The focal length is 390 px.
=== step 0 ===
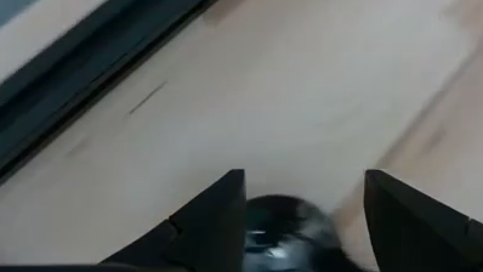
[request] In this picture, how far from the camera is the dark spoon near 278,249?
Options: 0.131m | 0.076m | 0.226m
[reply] 0.131m
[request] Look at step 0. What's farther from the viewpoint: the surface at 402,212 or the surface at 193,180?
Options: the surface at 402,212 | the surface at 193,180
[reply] the surface at 193,180
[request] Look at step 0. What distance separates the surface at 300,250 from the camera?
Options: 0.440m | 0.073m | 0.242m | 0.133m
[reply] 0.133m
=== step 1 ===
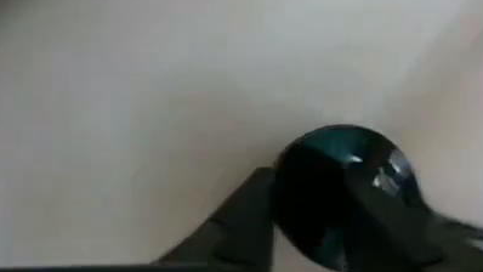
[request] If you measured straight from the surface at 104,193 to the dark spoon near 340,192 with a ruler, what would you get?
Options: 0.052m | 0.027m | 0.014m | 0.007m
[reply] 0.052m
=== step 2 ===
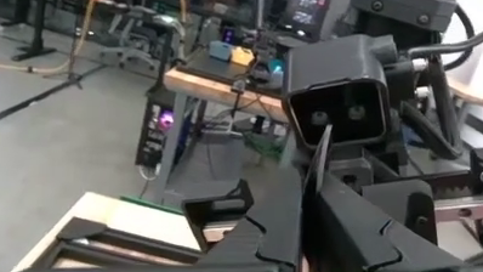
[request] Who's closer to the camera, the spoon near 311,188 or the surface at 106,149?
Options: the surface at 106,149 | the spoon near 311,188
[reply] the spoon near 311,188
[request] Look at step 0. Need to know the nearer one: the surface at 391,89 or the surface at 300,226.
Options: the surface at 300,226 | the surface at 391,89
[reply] the surface at 300,226
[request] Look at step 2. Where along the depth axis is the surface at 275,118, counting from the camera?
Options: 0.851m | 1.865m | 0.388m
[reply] 1.865m
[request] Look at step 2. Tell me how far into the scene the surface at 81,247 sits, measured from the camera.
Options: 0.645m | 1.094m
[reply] 0.645m
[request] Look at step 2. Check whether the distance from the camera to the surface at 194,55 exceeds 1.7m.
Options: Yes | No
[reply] Yes
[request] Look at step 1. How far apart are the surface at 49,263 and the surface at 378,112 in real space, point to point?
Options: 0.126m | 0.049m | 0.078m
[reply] 0.078m
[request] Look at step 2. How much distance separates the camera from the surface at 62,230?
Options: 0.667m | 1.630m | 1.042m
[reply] 0.667m
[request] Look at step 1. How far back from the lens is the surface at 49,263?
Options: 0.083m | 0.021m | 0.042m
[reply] 0.083m
